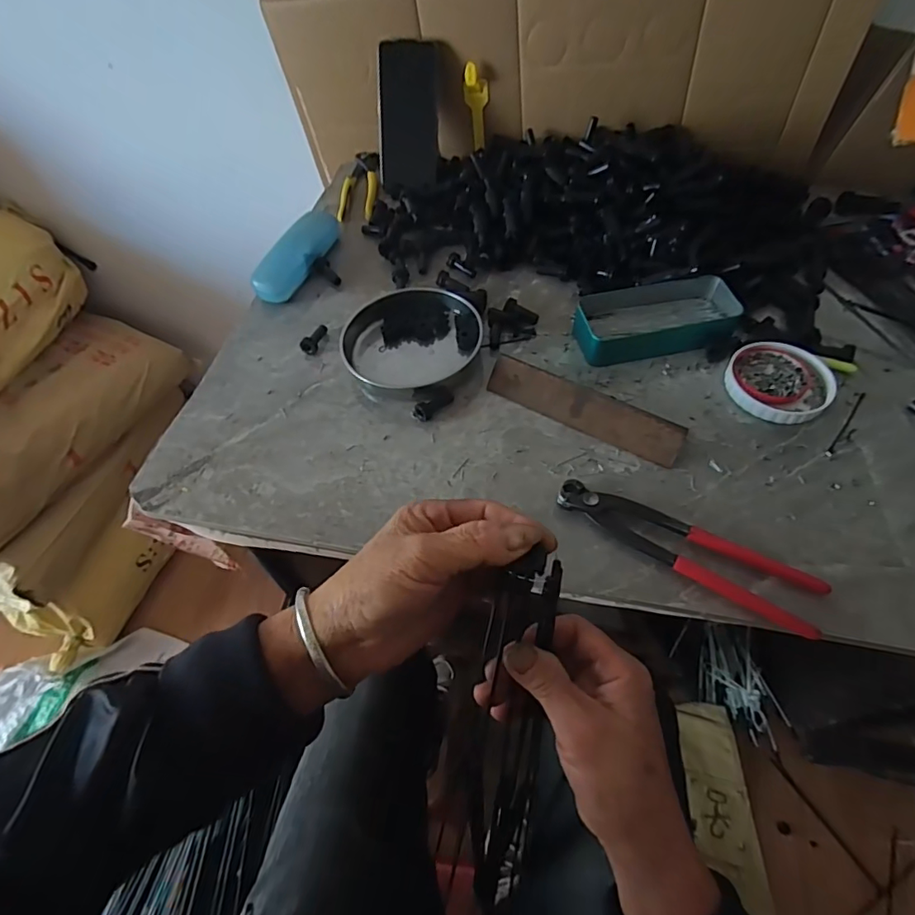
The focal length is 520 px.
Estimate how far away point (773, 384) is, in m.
0.473
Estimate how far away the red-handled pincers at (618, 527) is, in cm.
39.2
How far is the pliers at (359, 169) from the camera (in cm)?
71.6
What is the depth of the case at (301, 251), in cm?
61.6
